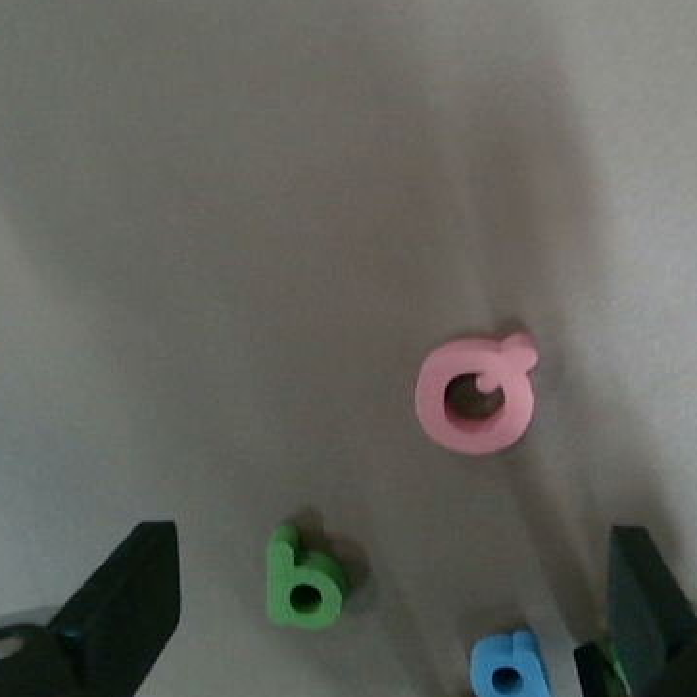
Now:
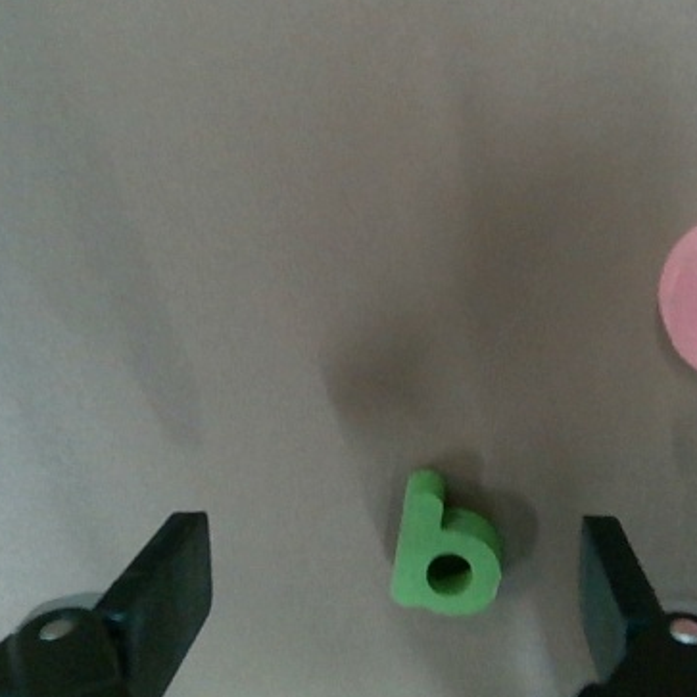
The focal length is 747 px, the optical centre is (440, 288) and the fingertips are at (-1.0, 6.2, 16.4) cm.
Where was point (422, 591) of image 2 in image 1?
[288, 612]
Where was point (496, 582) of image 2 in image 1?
[338, 603]
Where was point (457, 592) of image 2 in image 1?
[314, 612]
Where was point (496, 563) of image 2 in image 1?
[336, 589]
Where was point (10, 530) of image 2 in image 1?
out of view
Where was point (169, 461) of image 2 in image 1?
[107, 528]
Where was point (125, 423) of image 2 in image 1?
[74, 504]
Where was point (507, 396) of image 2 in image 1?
[331, 470]
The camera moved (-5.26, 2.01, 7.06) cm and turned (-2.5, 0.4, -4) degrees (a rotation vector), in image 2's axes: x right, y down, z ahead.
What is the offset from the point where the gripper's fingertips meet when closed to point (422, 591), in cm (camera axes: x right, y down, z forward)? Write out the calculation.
Match in image 1: (288, 612)
Lens distortion: small
Corrected for the turn = (288, 612) rotated by (2.5, -0.4, 4) degrees = (264, 563)
Disparity in x = 264 − 422 = -158 px
Pixels from centre = 264 − 440 = -176 px
Depth = (focal length × move right − pixels from centre × move ahead) / disparity = (747 × (-5.26) − (-176) × 7.06) / (-158) = (-3929.22 − (-1242.56)) / (-158) = -2686.66 / (-158) = 17.0 cm
Right of the camera = (x − centre x) × depth / focal length = (422 − 440) × 17.0 / 747 = -0.4 cm
Down from the camera = (y − centre y) × depth / focal length = (591 − 288) × 17.0 / 747 = 6.9 cm
From the fingertips = (right, down, depth) − fingertips = (-0.4, 6.9, 17.0) − (-1.0, 6.2, 16.4) = (0.6, 0.7, 0.6) cm
Between the fingers? maybe
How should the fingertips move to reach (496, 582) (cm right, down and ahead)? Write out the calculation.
Match in image 1: (338, 603)
Lens distortion: small
Corrected for the turn = (338, 603) rotated by (2.5, -0.4, 4) degrees = (314, 558)
Disparity in x = 314 − 496 = -182 px
Pixels from centre = 314 − 440 = -126 px
Depth = (focal length × move right − pixels from centre × move ahead) / disparity = (747 × (-5.26) − (-126) × 7.06) / (-182) = (-3929.22 − (-889.56)) / (-182) = -3039.66 / (-182) = 16.7 cm
Right of the camera = (x − centre x) × depth / focal length = (496 − 440) × 16.7 / 747 = 1.3 cm
Down from the camera = (y − centre y) × depth / focal length = (582 − 288) × 16.7 / 747 = 6.6 cm
From the fingertips = (right, down, depth) − fingertips = (1.3, 6.6, 16.7) − (-1.0, 6.2, 16.4) = (2.3, 0.4, 0.3) cm
Between the fingers? maybe
